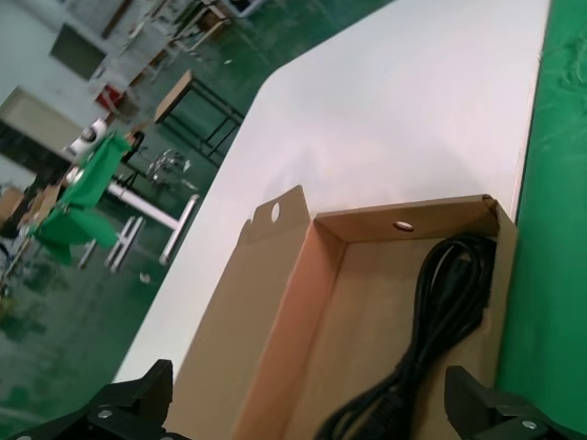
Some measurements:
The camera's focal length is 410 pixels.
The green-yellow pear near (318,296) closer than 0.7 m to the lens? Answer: The camera can't see the green-yellow pear from here.
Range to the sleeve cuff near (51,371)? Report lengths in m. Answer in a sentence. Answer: I can't spot any sleeve cuff.
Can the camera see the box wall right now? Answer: yes
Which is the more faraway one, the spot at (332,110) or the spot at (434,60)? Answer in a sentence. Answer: That would be the spot at (332,110).
